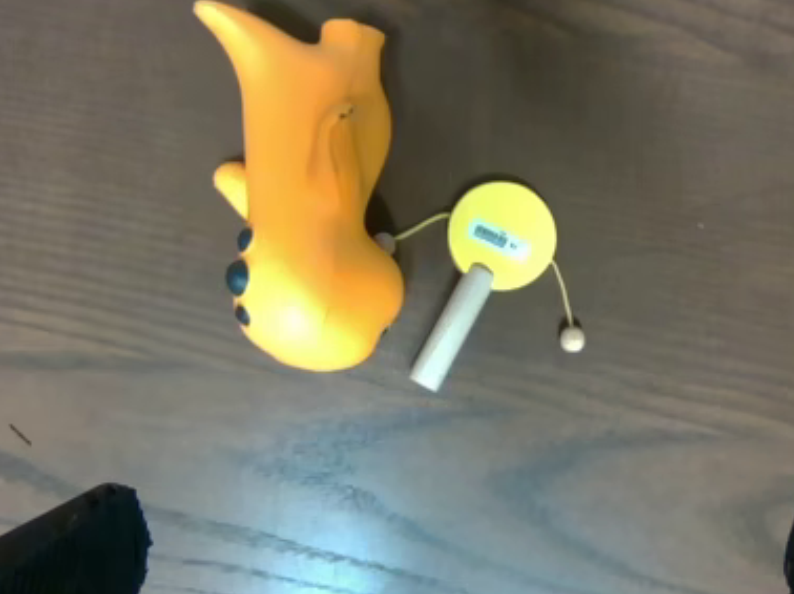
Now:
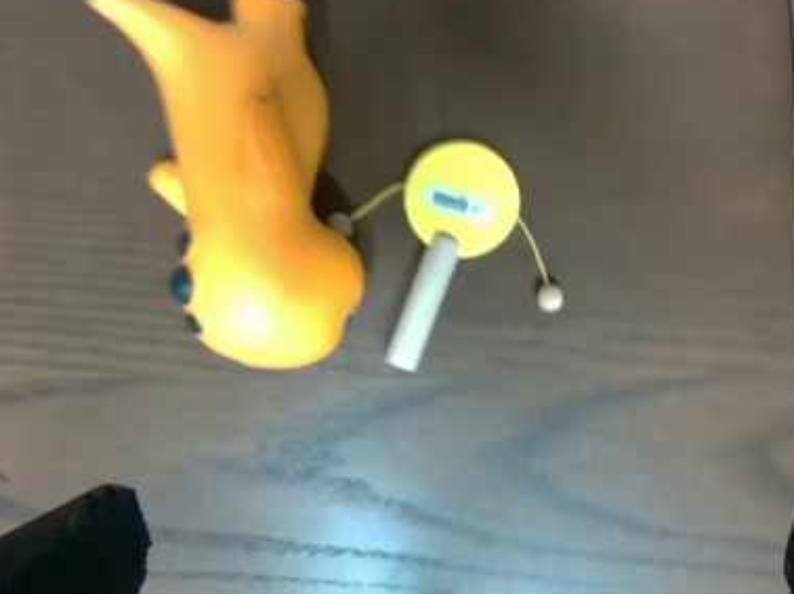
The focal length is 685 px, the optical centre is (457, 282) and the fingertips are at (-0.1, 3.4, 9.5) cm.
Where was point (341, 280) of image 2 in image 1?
[382, 295]
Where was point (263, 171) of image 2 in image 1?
[330, 184]
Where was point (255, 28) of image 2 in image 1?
[339, 52]
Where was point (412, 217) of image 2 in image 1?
[453, 246]
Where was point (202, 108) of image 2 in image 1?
[279, 118]
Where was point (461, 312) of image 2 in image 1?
[487, 341]
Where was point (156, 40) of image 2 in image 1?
[246, 51]
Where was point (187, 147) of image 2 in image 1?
[258, 153]
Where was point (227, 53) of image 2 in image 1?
[310, 71]
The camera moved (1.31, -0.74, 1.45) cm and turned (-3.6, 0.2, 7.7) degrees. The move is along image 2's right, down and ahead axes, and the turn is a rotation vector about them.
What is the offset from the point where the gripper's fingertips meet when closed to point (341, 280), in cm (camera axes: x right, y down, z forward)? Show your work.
Same point in image 1: (382, 295)
Lens distortion: small
Without the rotation = (382, 295) rotated by (3.6, -0.2, -7.7) degrees = (379, 262)
Parallax in x = 379 - 341 = 38 px
Pixels from centre = 379 - 457 = -78 px
Depth = (focal length * move right - pixels from centre * move ahead) / parallax = (685 * 1.31 - (-78) * 1.45) / 38 = (897.35 - (-113.1)) / 38 = 1010.45 / 38 = 26.6 cm
Right of the camera = (x - centre x) * depth / focal length = (341 - 457) * 26.6 / 685 = -4.5 cm
Down from the camera = (y - centre y) * depth / focal length = (280 - 282) * 26.6 / 685 = -0.1 cm
Offset = (right, down, depth) - fingertips = (-4.5, -0.1, 26.6) - (-0.1, 3.4, 9.5) = (-4.4, -3.5, 17.1) cm
Is that point where the fingertips would close? no
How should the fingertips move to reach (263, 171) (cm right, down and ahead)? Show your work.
Same point in image 1: (330, 184)
Lens distortion: small
Without the rotation = (330, 184) rotated by (3.6, -0.2, -7.7) degrees = (311, 158)
Parallax in x = 311 - 263 = 48 px
Pixels from centre = 311 - 457 = -146 px
Depth = (focal length * move right - pixels from centre * move ahead) / parallax = (685 * 1.31 - (-146) * 1.45) / 48 = (897.35 - (-211.7)) / 48 = 1109.05 / 48 = 23.1 cm
Right of the camera = (x - centre x) * depth / focal length = (263 - 457) * 23.1 / 685 = -6.5 cm
Down from the camera = (y - centre y) * depth / focal length = (171 - 282) * 23.1 / 685 = -3.7 cm
Offset = (right, down, depth) - fingertips = (-6.5, -3.7, 23.1) - (-0.1, 3.4, 9.5) = (-6.4, -7.1, 13.6) cm
Is that point where the fingertips would close? no
